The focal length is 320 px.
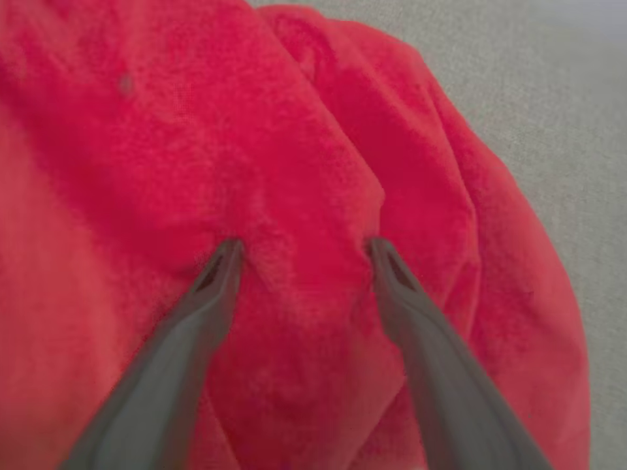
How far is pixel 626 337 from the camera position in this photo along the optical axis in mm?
156

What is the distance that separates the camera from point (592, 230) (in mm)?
164

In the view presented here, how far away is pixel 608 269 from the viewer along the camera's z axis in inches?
6.39

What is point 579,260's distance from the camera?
0.528 ft

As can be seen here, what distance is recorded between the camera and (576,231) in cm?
16.2

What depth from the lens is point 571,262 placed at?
16.0 cm

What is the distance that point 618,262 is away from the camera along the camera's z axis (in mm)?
163

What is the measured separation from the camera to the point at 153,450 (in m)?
0.053

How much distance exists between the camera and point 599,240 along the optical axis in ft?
0.537
